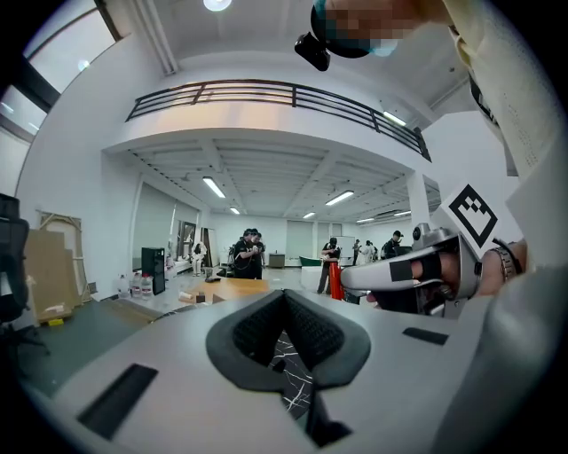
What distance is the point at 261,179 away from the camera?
3.09m

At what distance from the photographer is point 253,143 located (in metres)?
1.84

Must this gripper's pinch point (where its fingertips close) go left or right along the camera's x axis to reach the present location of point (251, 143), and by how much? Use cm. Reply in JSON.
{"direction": "left", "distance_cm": 50.3}

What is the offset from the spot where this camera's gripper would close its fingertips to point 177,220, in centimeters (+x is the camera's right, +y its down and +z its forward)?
(-351.5, -25.2, 364.6)

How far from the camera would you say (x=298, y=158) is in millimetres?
2192

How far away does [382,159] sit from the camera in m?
1.78

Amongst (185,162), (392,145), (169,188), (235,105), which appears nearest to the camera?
(235,105)

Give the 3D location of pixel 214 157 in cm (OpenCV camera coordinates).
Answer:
(-116.3, -115.7, 194.8)

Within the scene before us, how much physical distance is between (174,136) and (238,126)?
34.24 inches

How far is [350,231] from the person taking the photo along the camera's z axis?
17.934 feet

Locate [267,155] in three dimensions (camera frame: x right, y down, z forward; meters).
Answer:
(-0.283, -1.229, 2.151)

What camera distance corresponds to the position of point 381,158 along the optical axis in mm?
1773

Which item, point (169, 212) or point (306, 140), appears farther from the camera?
point (169, 212)

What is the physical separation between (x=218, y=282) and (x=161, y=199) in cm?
302.4

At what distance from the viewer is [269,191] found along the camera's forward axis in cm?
379.5

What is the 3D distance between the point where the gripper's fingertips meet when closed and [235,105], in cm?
218.6

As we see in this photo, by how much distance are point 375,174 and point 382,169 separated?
0.20 m

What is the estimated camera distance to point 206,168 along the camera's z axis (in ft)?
8.40

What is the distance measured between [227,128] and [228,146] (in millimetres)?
675

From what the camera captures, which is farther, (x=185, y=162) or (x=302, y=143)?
(x=185, y=162)

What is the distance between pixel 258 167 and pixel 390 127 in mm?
2945

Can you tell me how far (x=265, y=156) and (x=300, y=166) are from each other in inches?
27.33

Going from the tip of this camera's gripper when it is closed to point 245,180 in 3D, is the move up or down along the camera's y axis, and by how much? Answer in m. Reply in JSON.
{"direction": "up", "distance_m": 1.189}

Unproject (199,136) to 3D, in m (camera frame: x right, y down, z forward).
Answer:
(-1.064, -1.138, 1.328)

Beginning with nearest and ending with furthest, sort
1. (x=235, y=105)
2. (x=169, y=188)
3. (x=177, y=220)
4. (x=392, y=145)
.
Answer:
(x=235, y=105), (x=392, y=145), (x=169, y=188), (x=177, y=220)

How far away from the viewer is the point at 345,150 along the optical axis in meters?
1.75

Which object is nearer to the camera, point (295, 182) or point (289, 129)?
point (289, 129)
